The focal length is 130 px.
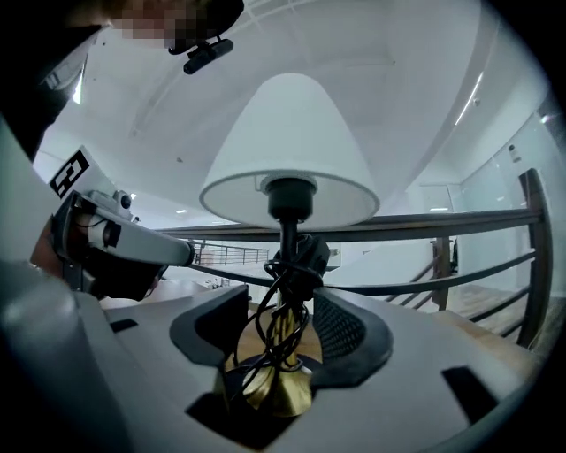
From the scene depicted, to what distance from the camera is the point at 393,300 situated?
1.415m

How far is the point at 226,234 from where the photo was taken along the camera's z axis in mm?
675

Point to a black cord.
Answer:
(287, 274)

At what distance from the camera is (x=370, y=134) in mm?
2784

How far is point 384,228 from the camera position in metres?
0.391

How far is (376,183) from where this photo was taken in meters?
3.771

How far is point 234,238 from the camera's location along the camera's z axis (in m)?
0.663
